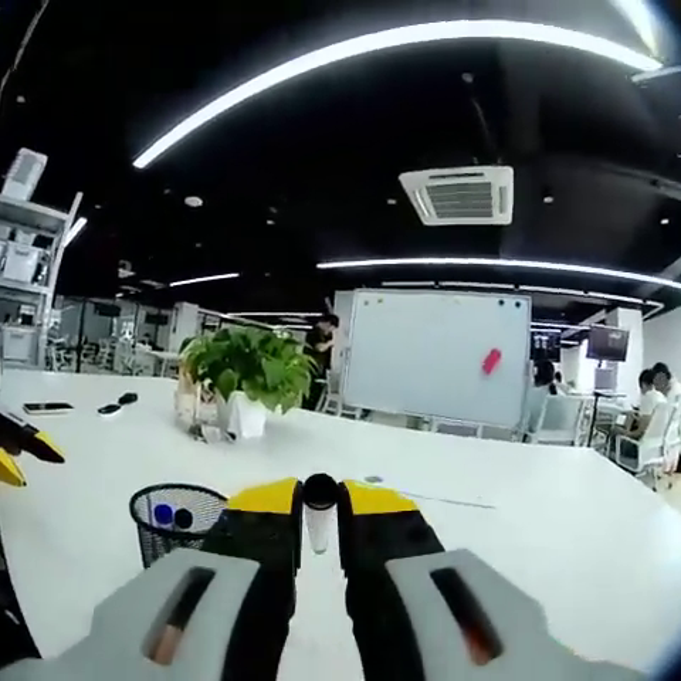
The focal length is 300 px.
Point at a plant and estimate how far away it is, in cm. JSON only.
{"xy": [260, 362], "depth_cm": 73.2}
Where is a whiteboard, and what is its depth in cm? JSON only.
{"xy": [420, 344], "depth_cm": 135.1}
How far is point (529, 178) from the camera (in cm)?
175.7
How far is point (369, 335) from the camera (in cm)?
149.4
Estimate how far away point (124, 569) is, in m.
0.193
